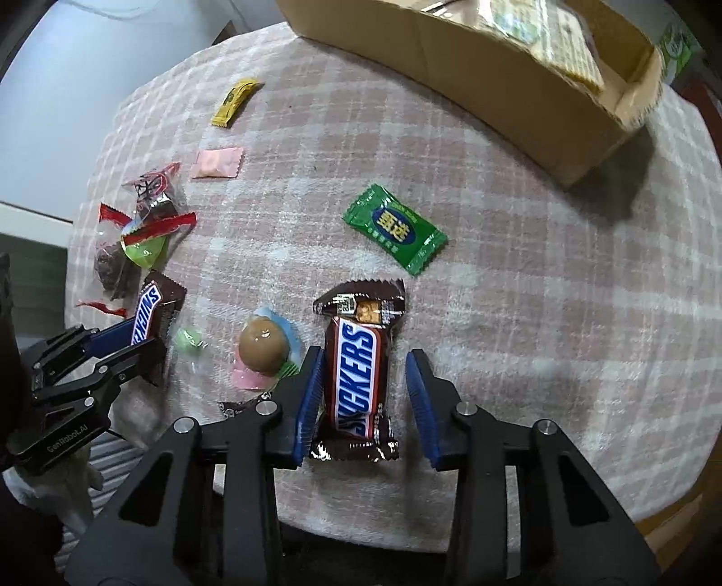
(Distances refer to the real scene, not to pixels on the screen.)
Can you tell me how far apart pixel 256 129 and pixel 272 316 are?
0.129 metres

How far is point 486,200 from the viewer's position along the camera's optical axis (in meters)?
0.124

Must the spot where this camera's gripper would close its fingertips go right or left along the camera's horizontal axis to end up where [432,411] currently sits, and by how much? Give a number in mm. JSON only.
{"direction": "right", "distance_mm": 21}

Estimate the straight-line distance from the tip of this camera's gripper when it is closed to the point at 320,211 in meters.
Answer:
0.080

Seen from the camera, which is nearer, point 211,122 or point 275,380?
point 275,380

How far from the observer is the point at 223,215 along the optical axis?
15.8cm

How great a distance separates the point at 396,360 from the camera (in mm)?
125

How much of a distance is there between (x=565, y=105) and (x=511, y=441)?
0.120m

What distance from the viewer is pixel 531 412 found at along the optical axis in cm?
10.7

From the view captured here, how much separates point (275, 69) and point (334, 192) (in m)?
0.138

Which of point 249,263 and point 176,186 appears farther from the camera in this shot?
point 176,186

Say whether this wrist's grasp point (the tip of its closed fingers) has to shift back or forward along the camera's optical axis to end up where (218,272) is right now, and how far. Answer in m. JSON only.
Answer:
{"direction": "forward", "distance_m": 0.024}

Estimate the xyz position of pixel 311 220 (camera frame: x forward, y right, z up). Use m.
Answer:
(0.143, -0.027, 0.035)

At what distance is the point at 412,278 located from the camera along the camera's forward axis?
128mm

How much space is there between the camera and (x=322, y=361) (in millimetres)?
110

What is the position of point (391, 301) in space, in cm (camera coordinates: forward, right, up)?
(11.7, 1.2, -0.7)

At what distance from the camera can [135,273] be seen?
0.174 metres

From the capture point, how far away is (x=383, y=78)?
0.143m

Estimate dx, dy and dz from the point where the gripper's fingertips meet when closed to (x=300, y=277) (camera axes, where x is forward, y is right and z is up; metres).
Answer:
(0.011, -0.033, 0.040)

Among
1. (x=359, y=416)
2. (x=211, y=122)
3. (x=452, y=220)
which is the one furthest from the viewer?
(x=211, y=122)

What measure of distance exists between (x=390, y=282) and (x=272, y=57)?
8.54 inches

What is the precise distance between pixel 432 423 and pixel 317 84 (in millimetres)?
203

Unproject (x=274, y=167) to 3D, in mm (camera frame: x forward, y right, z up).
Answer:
(153, -53, 72)

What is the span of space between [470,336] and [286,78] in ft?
0.699

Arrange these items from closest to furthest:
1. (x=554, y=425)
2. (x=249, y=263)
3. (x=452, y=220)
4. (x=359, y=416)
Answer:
(x=554, y=425) → (x=359, y=416) → (x=452, y=220) → (x=249, y=263)

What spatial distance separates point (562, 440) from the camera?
0.180 ft

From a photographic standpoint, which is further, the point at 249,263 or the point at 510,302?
the point at 249,263
